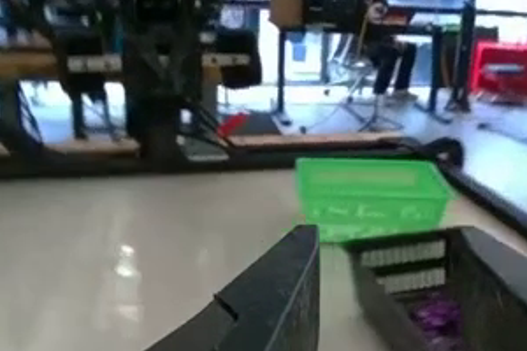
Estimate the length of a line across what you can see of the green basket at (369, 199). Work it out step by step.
Actual size ≈ 13.8 cm
Edge pixels: (301, 200), (447, 200)
Apparent size = 447 − 301 = 146 px
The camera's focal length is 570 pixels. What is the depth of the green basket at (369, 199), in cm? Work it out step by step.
Depth = focal length × actual size / apparent size = 570 × 13.8 / 146 = 53.9 cm
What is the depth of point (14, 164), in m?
0.671
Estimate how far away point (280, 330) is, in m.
0.066
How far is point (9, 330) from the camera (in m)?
0.385
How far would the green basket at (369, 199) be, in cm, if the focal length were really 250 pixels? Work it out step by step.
Depth = focal length × actual size / apparent size = 250 × 13.8 / 146 = 23.6 cm
